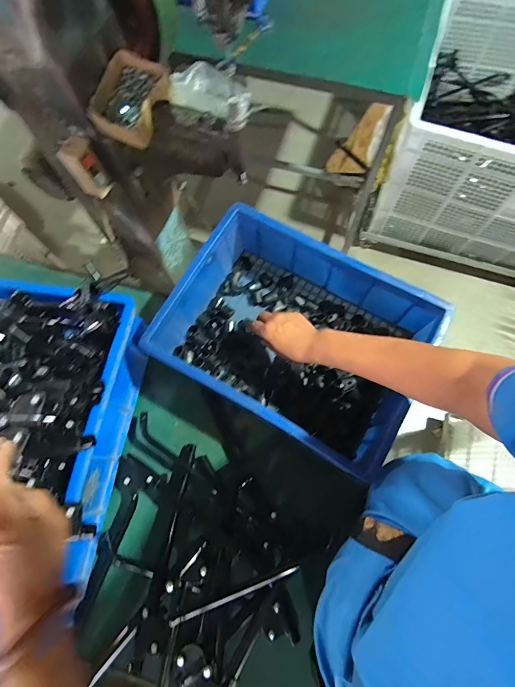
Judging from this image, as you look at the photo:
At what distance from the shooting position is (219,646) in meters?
0.547

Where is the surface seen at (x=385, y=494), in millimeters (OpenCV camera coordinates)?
(164, 194, 473)

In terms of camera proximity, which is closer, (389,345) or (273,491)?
(389,345)

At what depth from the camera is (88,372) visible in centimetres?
56.5

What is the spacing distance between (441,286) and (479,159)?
660 millimetres

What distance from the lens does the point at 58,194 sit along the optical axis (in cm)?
104.9

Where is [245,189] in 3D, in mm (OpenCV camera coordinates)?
(-58, -724, 1719)

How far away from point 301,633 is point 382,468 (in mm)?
292

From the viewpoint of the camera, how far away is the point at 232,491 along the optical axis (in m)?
0.627

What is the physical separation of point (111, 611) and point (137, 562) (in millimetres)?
108

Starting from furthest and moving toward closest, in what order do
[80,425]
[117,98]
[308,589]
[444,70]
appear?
[444,70] > [117,98] > [308,589] > [80,425]

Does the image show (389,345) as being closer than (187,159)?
Yes

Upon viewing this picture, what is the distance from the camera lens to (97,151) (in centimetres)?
72.1

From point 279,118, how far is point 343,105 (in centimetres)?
36.2

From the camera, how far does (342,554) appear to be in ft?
1.501

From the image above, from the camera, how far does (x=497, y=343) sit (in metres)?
1.510

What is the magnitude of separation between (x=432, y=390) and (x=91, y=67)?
752 mm

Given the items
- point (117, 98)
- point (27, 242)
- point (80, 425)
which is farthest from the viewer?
point (27, 242)

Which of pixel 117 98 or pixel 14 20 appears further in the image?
pixel 117 98

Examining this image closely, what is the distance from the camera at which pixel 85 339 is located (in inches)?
23.12

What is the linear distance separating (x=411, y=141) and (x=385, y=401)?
932 millimetres

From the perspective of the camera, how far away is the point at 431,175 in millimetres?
1223

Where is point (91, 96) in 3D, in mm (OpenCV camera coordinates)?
(-293, -435, 645)
